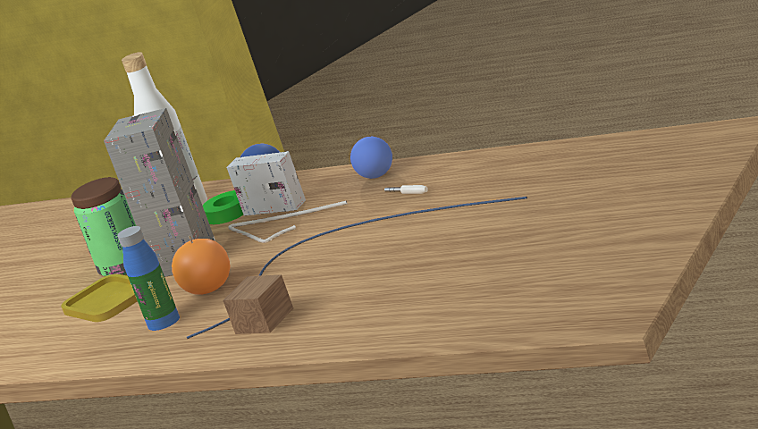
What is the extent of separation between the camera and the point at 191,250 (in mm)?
2743

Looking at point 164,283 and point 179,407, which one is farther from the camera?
point 179,407

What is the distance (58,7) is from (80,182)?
18.94 inches

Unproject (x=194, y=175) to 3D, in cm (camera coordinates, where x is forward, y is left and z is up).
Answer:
(305.8, 25.8, 5.4)

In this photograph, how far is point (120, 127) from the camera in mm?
2825

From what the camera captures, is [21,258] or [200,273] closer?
[200,273]

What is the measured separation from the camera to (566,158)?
281.7 cm

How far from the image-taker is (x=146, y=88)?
3007mm

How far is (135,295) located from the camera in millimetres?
2709

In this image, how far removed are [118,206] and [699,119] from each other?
8.138ft

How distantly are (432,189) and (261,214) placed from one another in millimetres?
255

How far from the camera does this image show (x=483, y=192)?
9.180 feet

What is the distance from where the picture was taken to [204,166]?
5.334m

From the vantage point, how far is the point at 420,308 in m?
2.536

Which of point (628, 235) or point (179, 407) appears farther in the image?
point (179, 407)

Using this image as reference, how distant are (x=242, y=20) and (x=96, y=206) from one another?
3.291m

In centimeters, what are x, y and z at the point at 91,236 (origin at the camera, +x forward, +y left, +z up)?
(289.8, 38.1, -2.9)
